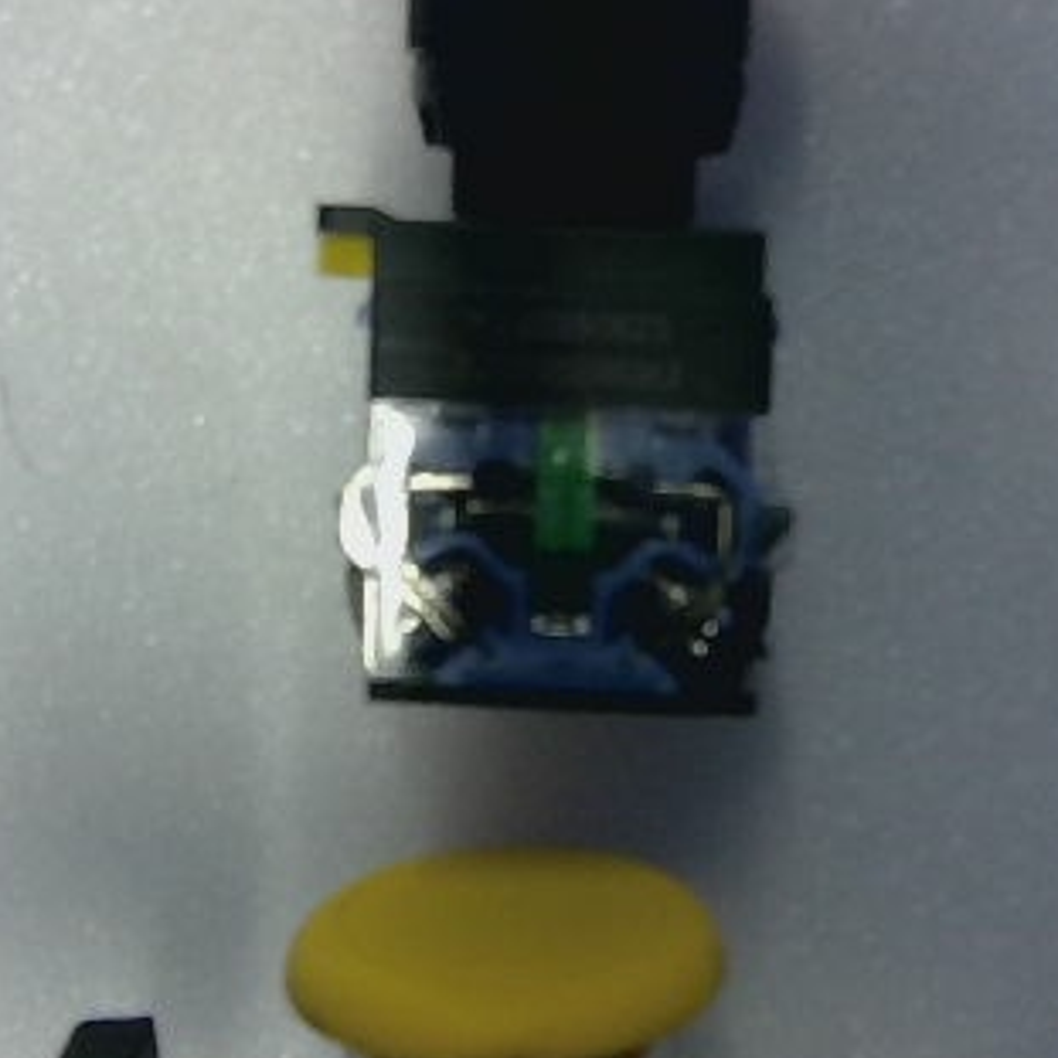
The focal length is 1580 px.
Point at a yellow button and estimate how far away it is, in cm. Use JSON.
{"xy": [471, 961], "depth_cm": 13.8}
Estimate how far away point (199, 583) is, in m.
0.159
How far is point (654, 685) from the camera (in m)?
0.129
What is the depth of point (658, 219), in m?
0.130
